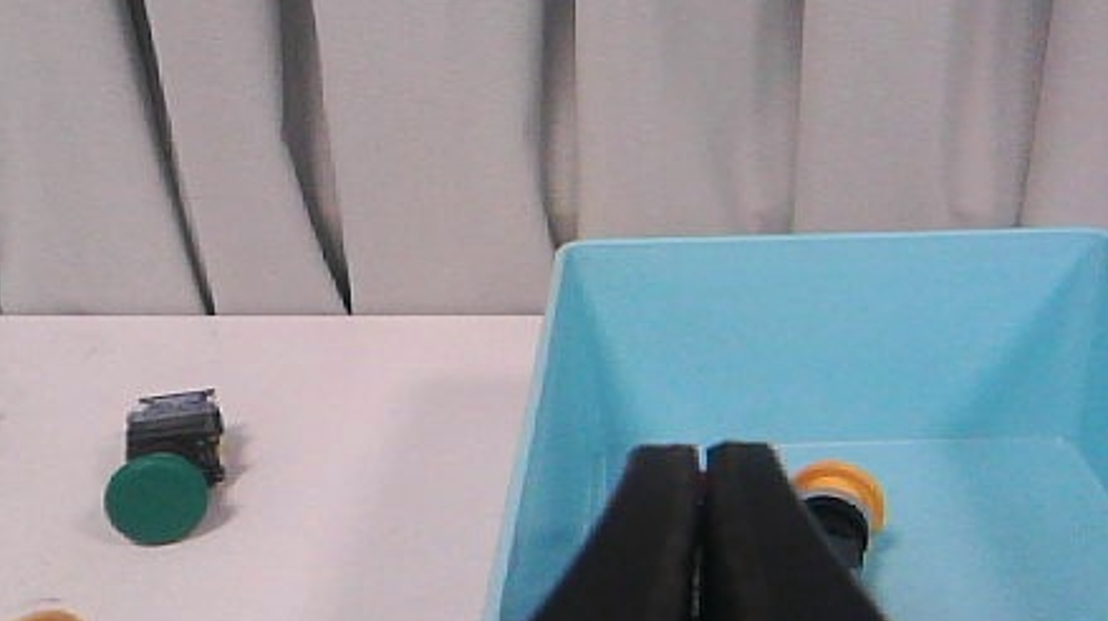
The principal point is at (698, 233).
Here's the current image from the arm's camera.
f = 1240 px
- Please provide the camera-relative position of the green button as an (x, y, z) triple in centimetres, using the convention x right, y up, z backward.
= -21.3, -10.2, -49.5
